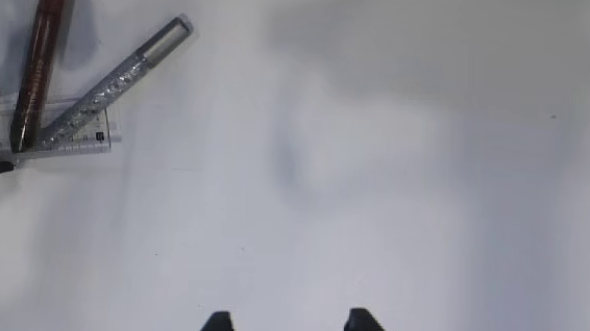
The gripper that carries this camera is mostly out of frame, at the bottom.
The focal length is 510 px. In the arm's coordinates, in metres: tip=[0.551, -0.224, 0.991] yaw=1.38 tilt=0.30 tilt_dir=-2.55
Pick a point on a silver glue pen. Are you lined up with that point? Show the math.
Silver glue pen: pixel (173, 34)
Going straight down, the gripper lands at: (346, 191)
Gap right in the image ≈ -0.105 m
Gap up in the image ≈ 0.091 m
Image right, in the arm's axes = (cos(yaw), sin(yaw)) = (cos(1.38), sin(1.38)) = (0.190, 0.982)
Image up, in the arm's axes = (-sin(yaw), cos(yaw)) = (-0.982, 0.190)
Move = gap right × image right + gap up × image up = -0.105 × (0.190, 0.982) + 0.091 × (-0.982, 0.190) = (-0.109, -0.086) m
Goal = tip + move = (0.551, -0.224) + (-0.109, -0.086) = (0.442, -0.310) m
Distance to move = √((-0.109)² + (-0.086)²) = 0.139 m
Lined up (within 0.02 m)? 0.139 ≥ 0.02, so no
